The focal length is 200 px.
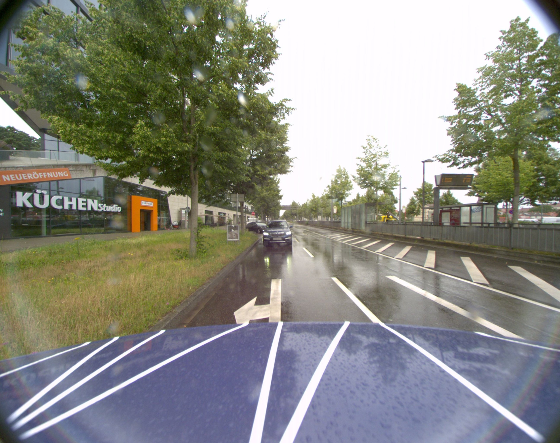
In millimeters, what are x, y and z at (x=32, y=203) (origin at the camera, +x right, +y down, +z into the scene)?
(-16651, -1366, 13199)

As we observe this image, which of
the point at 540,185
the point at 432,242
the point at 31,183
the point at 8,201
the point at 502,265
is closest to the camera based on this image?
the point at 502,265

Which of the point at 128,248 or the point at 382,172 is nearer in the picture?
the point at 128,248

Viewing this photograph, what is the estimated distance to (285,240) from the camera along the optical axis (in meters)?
12.4

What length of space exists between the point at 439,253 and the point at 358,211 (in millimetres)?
11626

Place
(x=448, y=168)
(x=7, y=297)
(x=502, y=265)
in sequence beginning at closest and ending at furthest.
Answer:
(x=7, y=297) → (x=502, y=265) → (x=448, y=168)

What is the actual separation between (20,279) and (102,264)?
178 cm

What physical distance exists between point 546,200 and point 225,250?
36272 millimetres

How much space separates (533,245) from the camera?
630 centimetres

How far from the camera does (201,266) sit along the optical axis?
611 cm

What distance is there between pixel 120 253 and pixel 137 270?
10.9 ft

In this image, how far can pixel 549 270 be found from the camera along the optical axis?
5498mm

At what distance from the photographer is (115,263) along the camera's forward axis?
6669 millimetres

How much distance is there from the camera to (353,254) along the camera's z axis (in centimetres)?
932

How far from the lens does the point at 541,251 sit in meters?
6.09

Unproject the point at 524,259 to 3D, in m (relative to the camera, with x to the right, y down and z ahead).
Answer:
(7.88, 1.16, 6.36)

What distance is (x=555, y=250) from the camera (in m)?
5.81

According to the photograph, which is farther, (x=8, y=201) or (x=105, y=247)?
(x=8, y=201)

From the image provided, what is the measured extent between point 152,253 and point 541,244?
13572 millimetres

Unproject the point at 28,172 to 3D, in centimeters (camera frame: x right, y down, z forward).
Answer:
(-1652, -333, 1286)

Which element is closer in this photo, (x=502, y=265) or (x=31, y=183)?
(x=502, y=265)

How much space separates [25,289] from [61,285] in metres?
0.63

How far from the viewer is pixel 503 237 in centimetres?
711
